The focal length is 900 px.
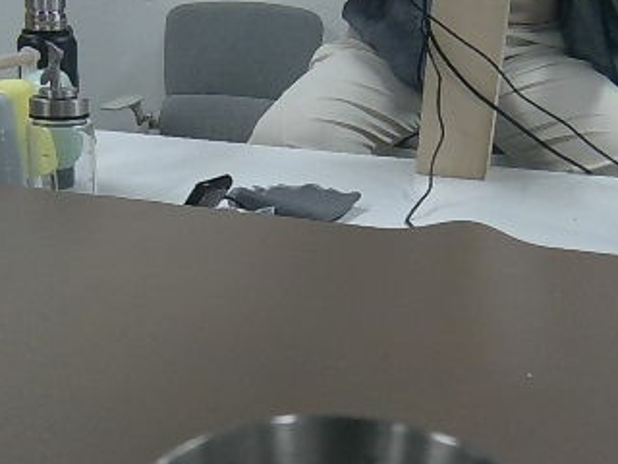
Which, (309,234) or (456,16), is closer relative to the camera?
(309,234)

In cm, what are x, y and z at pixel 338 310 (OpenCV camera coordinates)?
(1.7, 4.4, 51.0)

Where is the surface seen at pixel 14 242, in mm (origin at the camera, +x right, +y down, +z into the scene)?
(-198, 7, 594)

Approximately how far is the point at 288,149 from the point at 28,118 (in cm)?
60.4

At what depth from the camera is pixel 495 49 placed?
3.970ft

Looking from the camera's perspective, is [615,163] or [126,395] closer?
[126,395]

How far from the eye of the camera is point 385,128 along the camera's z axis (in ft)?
5.032

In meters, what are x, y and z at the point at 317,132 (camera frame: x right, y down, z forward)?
(0.013, -0.158, 1.456)

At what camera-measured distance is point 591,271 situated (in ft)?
1.953

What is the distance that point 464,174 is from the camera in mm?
1255

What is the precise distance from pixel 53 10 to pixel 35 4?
0.068 feet

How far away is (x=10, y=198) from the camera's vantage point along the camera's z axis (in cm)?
69.2

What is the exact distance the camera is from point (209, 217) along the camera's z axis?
66.8 centimetres

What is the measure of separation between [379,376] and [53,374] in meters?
0.157

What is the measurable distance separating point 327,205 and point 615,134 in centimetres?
56.3

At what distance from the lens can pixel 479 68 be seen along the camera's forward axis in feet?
3.990

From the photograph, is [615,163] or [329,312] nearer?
[329,312]

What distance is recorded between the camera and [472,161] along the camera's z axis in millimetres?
1250

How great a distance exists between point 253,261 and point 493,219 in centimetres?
55.0

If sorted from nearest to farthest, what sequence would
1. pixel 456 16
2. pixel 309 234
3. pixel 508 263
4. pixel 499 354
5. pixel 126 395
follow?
1. pixel 126 395
2. pixel 499 354
3. pixel 508 263
4. pixel 309 234
5. pixel 456 16

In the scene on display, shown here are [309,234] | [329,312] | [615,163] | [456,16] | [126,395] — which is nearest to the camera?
[126,395]

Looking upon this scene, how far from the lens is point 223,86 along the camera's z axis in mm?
2472

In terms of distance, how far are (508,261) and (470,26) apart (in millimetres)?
672
